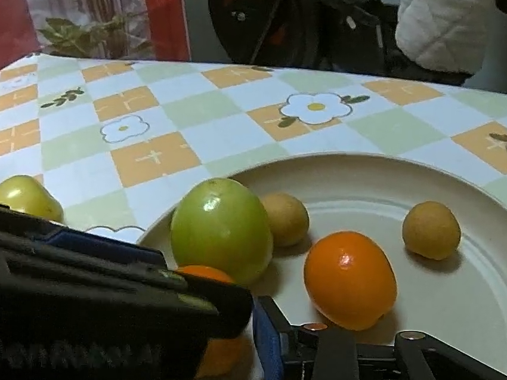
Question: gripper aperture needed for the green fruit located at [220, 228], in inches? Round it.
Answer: Best guess: 2 in.

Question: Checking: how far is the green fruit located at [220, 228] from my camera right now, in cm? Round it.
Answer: I'd say 18 cm.

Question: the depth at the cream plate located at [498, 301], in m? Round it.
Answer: Depth: 0.16 m.

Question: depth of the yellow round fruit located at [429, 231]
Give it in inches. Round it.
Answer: Maybe 7 in.

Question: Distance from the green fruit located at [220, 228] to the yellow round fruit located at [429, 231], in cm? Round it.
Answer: About 10 cm apart.

